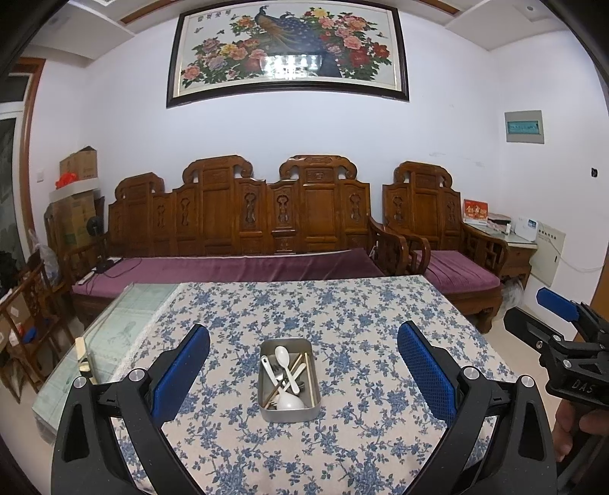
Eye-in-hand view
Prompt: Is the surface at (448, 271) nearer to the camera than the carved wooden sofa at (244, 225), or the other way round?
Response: the surface at (448, 271)

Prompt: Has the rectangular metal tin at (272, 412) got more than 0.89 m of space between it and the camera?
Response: no

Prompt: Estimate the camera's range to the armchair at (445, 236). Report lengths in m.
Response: 1.58 m

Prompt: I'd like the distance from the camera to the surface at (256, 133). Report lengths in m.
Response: 1.41 m

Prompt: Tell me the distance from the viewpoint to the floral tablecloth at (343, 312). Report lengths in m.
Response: 0.74 m

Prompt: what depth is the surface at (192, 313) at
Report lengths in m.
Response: 0.73 m

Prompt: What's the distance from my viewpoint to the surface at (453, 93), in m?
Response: 1.28 m

